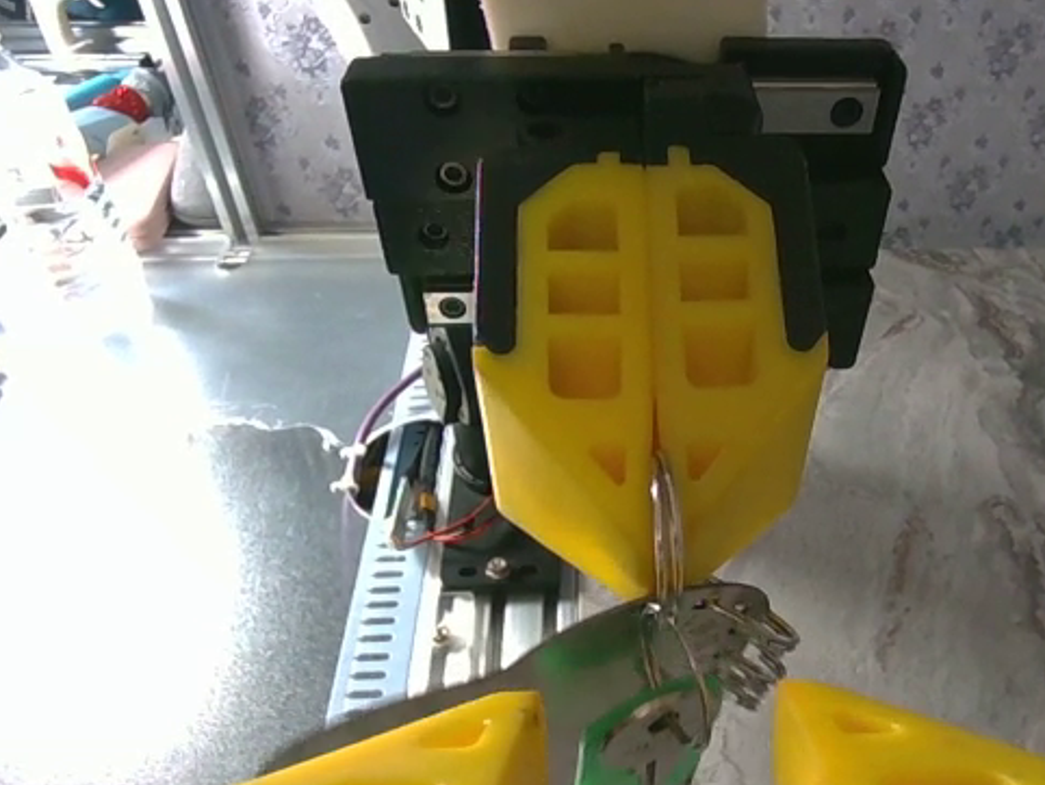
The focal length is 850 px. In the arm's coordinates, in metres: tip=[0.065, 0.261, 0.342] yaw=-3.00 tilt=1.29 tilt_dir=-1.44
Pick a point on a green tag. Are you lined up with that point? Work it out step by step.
Green tag: at (616, 753)
Going straight down, the gripper lands: below the picture
Error right in the picture ≈ -0.005 m
Error up in the picture ≈ 0.009 m
Picture right, in the arm's axes = (cos(yaw), sin(yaw)) = (cos(-3.00), sin(-3.00)) = (-0.990, -0.141)
Picture up, in the arm's axes = (-sin(yaw), cos(yaw)) = (0.141, -0.990)
Move = error right · picture right + error up · picture up = -0.005 · (-0.990, -0.141) + 0.009 · (0.141, -0.990) = (0.006, -0.008) m
New position = tip + move = (0.065, 0.261) + (0.006, -0.008) = (0.071, 0.253) m
Length of the move = √(0.006² + (-0.008)²) = 0.010 m
Lined up (within 0.02 m)? 0.010 < 0.02, so yes
